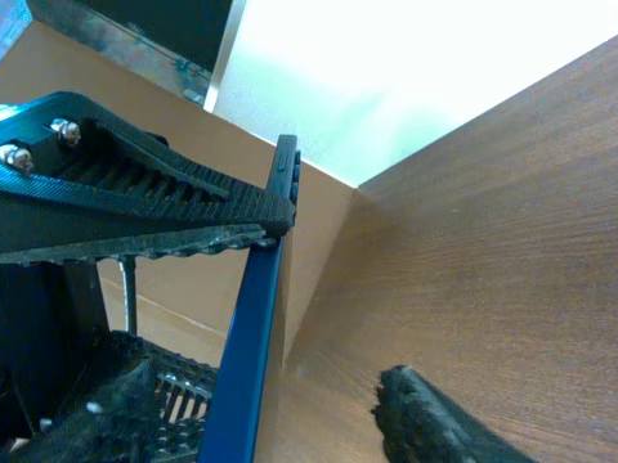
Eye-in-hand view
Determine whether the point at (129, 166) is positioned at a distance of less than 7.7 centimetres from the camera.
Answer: No
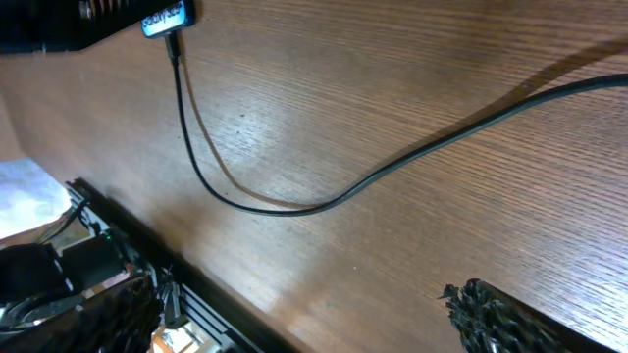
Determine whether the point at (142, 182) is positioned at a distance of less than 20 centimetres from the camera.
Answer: No
